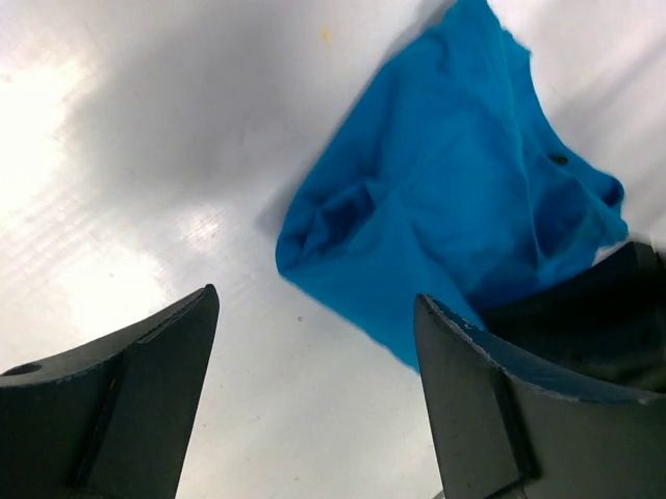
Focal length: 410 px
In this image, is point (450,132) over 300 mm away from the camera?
No

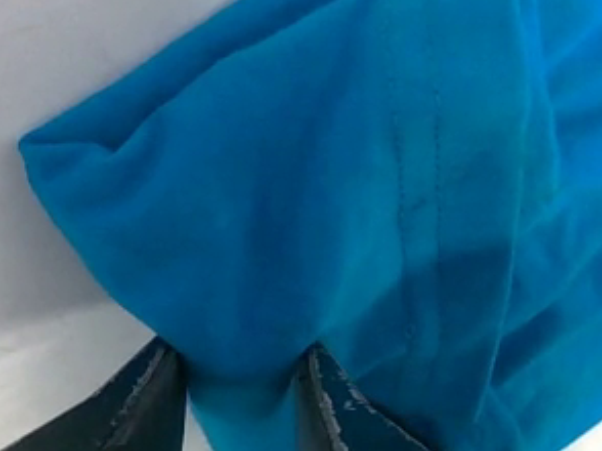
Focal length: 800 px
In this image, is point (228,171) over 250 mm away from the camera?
No

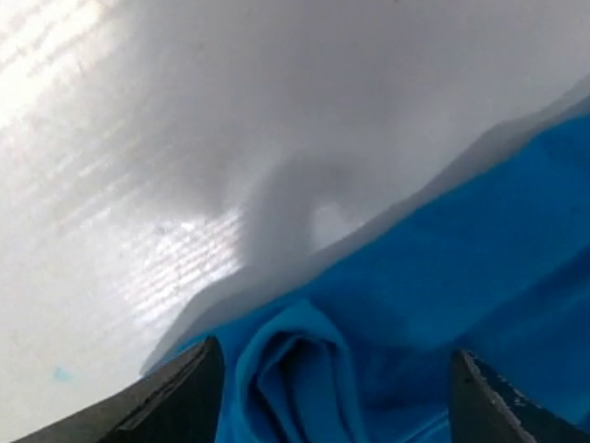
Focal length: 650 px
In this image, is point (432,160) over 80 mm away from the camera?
Yes

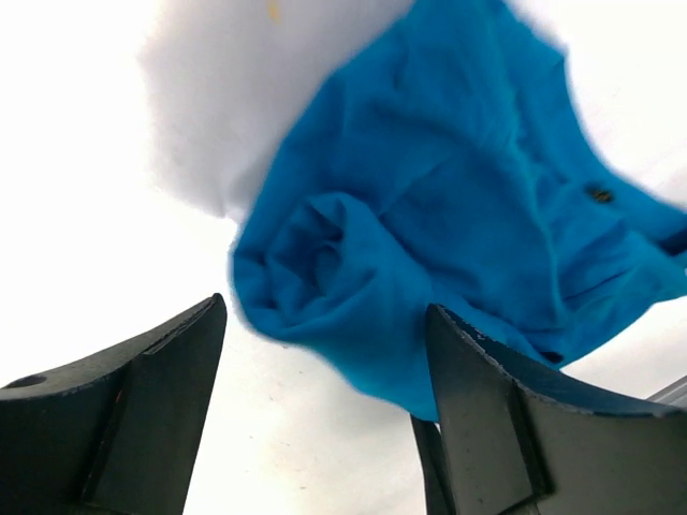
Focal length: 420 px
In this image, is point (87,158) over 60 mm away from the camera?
Yes

